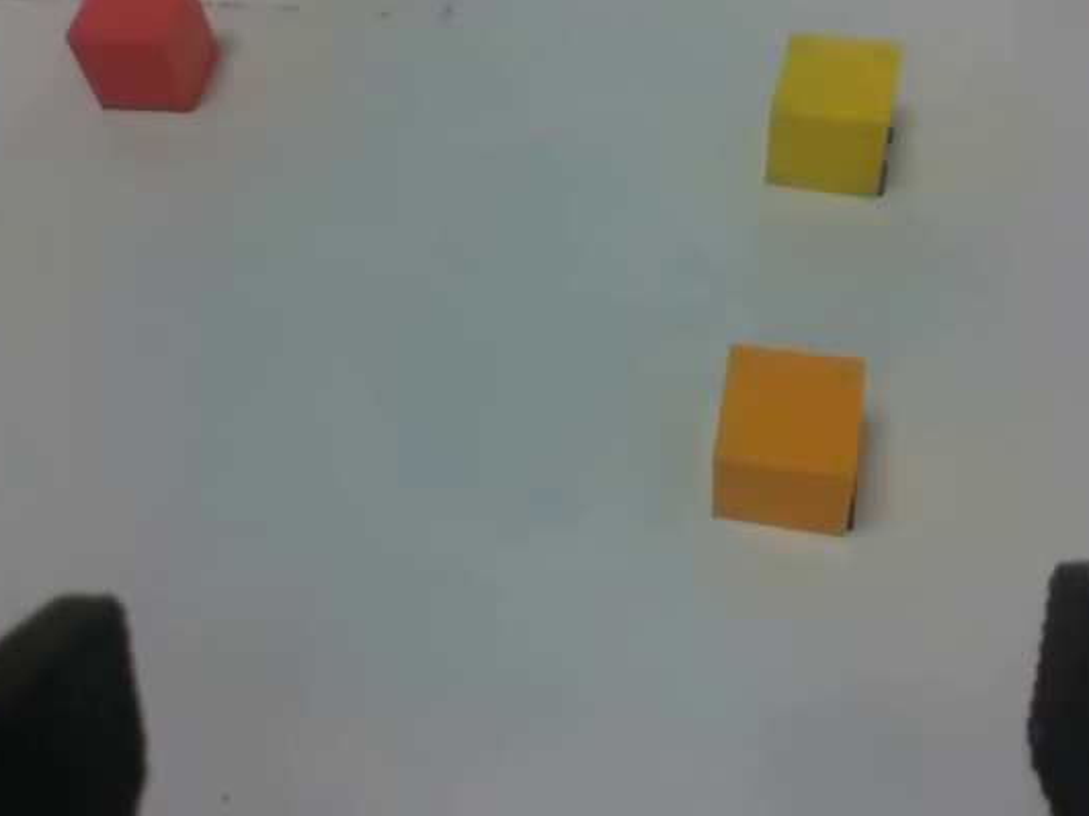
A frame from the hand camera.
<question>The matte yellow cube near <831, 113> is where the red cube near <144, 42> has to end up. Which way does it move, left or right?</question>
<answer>Right</answer>
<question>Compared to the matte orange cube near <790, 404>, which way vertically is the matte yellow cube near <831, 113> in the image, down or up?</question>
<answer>Up</answer>
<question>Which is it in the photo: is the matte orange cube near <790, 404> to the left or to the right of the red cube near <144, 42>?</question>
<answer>Right</answer>
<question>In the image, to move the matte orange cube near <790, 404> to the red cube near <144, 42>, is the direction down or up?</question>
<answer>Up</answer>
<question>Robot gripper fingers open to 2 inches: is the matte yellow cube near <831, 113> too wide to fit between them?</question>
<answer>No</answer>
